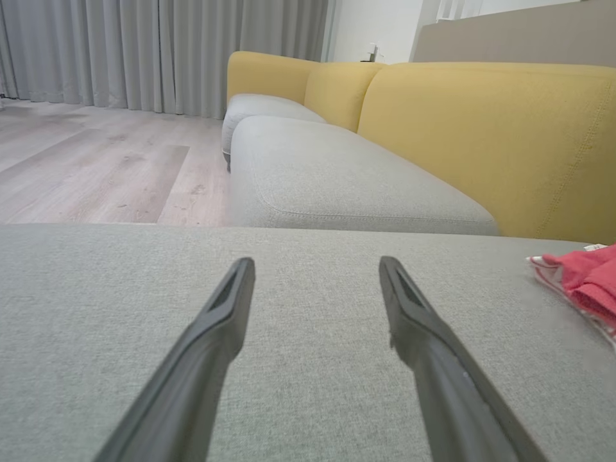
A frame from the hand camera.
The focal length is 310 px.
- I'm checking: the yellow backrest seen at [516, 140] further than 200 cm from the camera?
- Nope.
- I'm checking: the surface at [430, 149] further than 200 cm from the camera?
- Nope.
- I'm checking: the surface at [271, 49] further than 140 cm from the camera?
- Yep.
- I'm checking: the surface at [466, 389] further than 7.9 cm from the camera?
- Nope.
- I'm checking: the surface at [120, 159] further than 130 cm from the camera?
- Yep.
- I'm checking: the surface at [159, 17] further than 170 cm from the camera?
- Yep.
